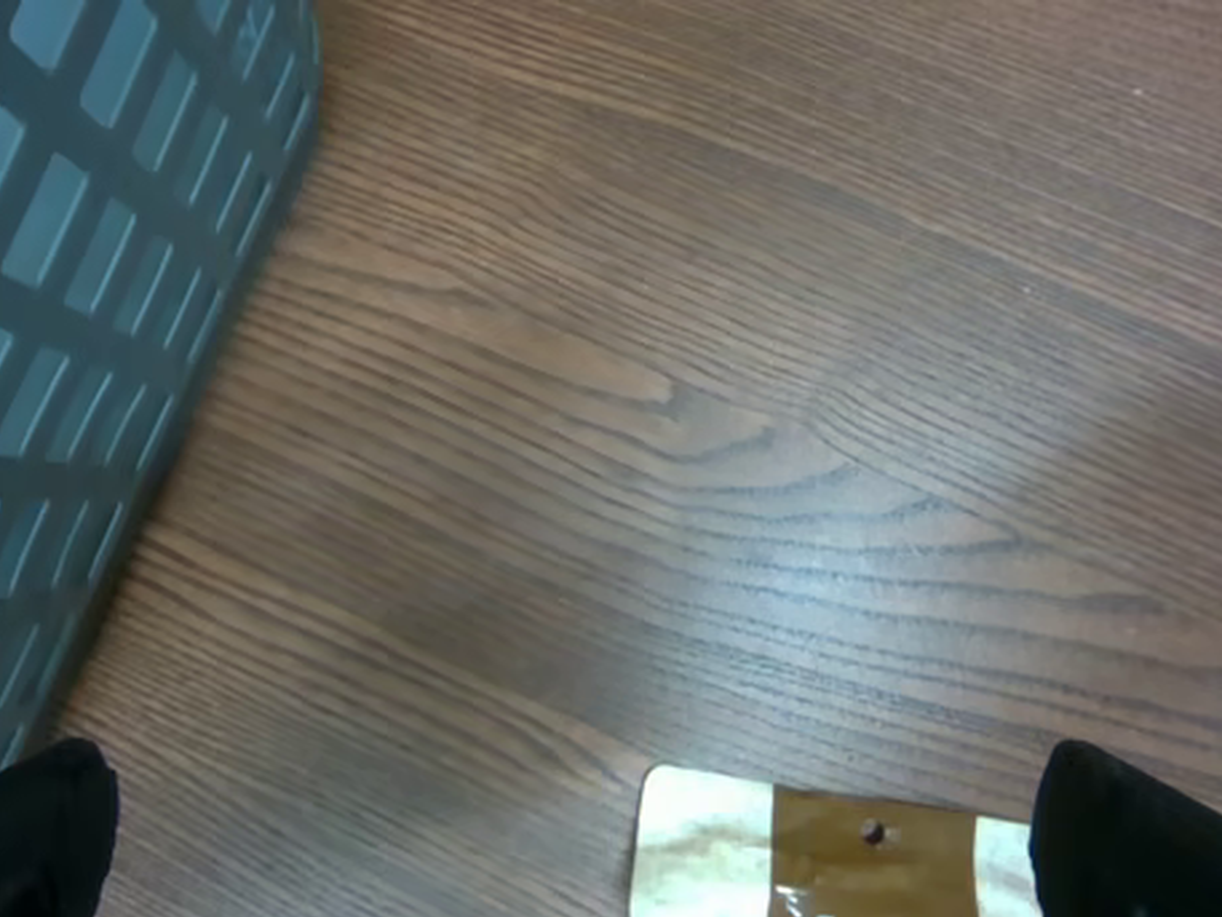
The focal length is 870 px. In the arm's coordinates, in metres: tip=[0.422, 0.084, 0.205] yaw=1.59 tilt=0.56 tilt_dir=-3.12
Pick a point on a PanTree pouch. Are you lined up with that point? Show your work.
PanTree pouch: pixel (787, 878)
Spot straight below the gripper: (561, 642)
Error right in the picture ≈ 0.074 m
Error up in the picture ≈ -0.073 m
Picture right, in the arm's axes = (cos(yaw), sin(yaw)) = (cos(1.59), sin(1.59)) = (-0.019, 1.000)
Picture up, in the arm's axes = (-sin(yaw), cos(yaw)) = (-1.000, -0.019)
Move = error right × picture right + error up × picture up = 0.074 × (-0.019, 1.000) + (-0.073) × (-1.000, -0.019) = (0.072, 0.075) m
Goal = tip + move = (0.422, 0.084) + (0.072, 0.075) = (0.494, 0.159) m
Distance to move = √(0.072² + 0.075²) = 0.104 m
Lined up (within 0.02 m)? 0.104 ≥ 0.02, so no
